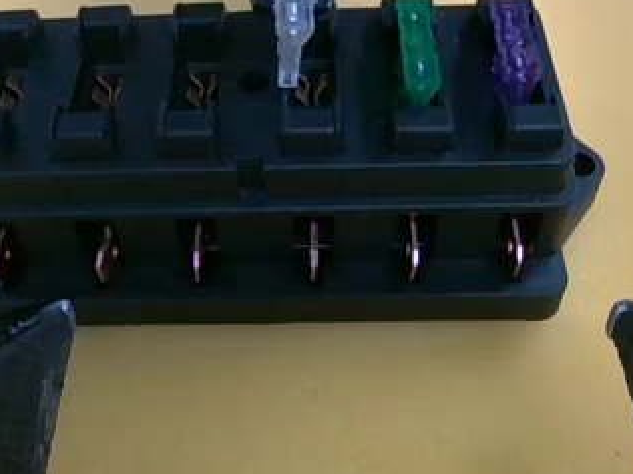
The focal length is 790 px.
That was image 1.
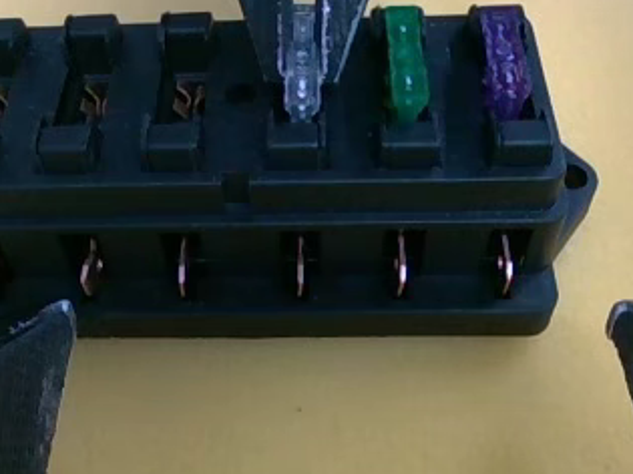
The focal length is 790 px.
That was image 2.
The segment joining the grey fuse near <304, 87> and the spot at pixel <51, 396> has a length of 5.1 centimeters.
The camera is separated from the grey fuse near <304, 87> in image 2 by 10.7 centimeters.
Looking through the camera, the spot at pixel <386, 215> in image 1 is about 11.2 centimeters away.
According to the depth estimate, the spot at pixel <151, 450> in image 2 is 11.3 centimeters from the camera.
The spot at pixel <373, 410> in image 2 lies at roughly 11.8 centimeters from the camera.
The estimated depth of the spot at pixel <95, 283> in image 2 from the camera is 11.7 centimeters.
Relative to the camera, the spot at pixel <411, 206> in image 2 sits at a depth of 10.9 centimeters.
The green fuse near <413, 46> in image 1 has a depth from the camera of 11.4 centimeters.
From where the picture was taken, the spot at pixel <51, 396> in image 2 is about 9.2 centimeters away.
